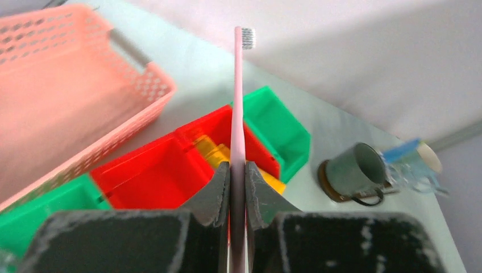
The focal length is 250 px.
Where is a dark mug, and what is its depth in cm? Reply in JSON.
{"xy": [355, 169], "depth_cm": 46.6}
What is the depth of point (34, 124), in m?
0.341
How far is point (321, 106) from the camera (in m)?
0.730
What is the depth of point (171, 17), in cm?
59.0
